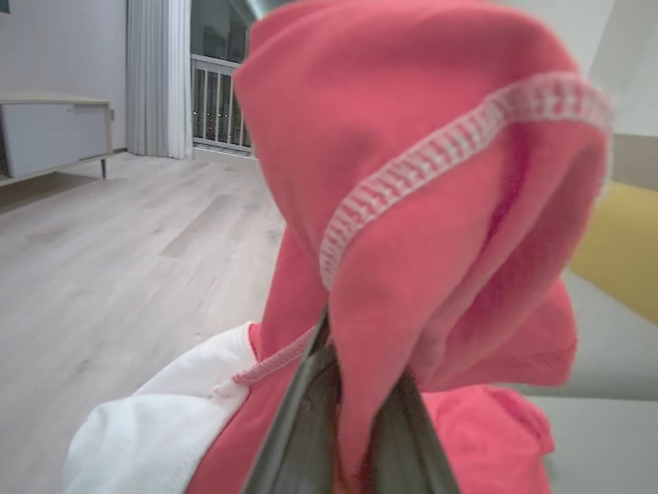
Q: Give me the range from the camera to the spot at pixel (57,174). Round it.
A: I'd say 2.5 m.
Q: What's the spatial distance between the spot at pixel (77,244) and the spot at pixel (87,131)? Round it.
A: Straight line: 1.1 m.
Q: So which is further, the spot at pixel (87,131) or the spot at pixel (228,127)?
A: The spot at pixel (228,127), I'd say.
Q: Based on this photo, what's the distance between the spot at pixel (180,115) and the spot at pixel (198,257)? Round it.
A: It comes to 2.6 m.
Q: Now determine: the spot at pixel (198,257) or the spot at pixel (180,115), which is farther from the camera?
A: That's the spot at pixel (180,115).
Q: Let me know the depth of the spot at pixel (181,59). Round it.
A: I'd estimate 3.4 m.
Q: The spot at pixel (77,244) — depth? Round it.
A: 1.5 m, roughly.
